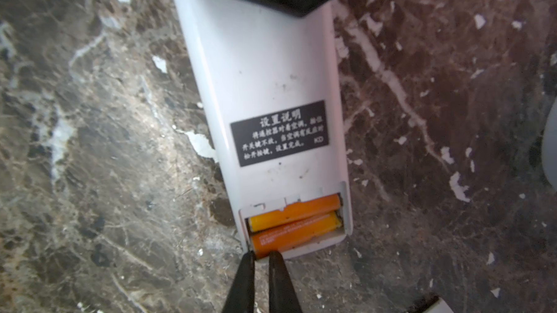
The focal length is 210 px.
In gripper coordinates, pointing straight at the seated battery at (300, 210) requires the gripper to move up.
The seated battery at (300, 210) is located 30 millimeters from the end effector's fingertips.
